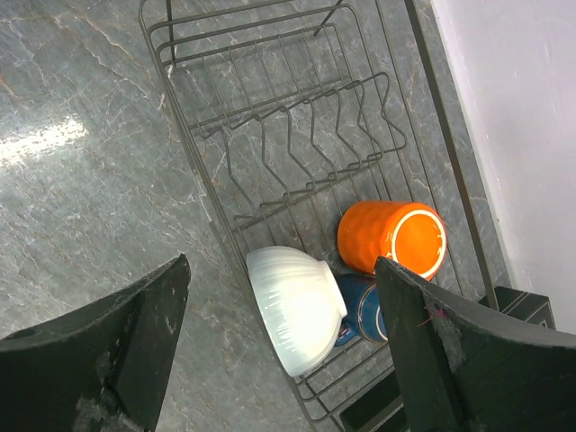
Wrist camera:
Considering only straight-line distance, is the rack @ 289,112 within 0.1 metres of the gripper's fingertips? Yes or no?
No
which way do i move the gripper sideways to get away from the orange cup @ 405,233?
left
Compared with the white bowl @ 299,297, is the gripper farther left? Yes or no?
Yes
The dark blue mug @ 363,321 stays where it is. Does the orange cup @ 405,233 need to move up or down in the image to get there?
down
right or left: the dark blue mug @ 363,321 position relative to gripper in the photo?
right
